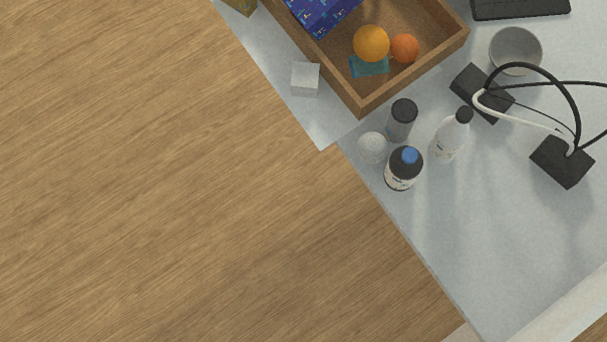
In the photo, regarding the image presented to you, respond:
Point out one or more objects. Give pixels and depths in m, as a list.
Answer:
- bottle (450, 135): 1.226 m
- bowl (515, 49): 1.441 m
- block (305, 79): 1.368 m

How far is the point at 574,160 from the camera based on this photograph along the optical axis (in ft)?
4.307

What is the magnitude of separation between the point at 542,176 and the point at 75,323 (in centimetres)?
145.6

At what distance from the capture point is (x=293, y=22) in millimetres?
1383

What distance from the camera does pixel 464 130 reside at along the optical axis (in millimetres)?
1212

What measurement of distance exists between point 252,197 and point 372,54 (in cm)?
91.8

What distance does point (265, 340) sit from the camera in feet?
6.740

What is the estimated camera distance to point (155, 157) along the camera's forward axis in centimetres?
221.3

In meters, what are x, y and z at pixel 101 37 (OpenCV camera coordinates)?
(-0.697, -0.464, 2.330)

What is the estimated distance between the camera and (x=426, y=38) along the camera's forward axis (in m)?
1.450

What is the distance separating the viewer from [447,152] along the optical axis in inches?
50.98

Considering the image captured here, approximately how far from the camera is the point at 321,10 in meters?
1.328

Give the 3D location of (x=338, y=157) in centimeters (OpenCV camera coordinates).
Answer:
(11.8, -4.4, 220.6)

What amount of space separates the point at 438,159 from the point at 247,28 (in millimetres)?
511
